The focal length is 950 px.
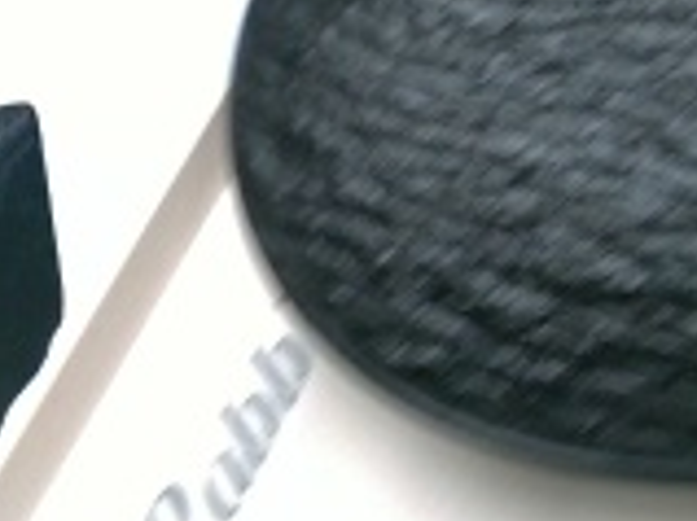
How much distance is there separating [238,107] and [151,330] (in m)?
0.059

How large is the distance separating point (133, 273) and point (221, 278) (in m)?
0.024

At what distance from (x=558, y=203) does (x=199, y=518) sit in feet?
0.322

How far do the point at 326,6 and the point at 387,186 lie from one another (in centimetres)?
5.6

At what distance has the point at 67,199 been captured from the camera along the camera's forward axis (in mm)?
278

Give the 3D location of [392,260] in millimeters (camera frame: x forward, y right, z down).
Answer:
(183, 9, 0)

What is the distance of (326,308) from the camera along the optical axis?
0.187m

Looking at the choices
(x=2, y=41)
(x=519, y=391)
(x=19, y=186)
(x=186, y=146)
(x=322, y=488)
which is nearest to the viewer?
(x=19, y=186)

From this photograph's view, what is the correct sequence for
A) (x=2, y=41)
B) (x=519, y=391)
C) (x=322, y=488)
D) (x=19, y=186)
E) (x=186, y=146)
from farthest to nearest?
(x=2, y=41), (x=186, y=146), (x=322, y=488), (x=519, y=391), (x=19, y=186)

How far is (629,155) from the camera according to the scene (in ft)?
0.578

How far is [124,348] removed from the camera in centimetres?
23.4

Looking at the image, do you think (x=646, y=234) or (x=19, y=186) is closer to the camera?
(x=19, y=186)

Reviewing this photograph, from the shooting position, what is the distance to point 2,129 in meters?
0.089

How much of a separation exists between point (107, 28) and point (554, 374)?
21.4 centimetres

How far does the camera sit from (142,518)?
0.210m

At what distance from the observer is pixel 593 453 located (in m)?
0.145

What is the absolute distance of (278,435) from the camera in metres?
0.202

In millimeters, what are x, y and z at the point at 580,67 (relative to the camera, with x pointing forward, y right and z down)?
(190, 48, -39)

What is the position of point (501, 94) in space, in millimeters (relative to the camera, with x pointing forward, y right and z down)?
(195, 32, -35)

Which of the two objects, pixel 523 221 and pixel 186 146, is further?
pixel 186 146

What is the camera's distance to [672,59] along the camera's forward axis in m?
0.183

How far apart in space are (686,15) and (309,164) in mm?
83
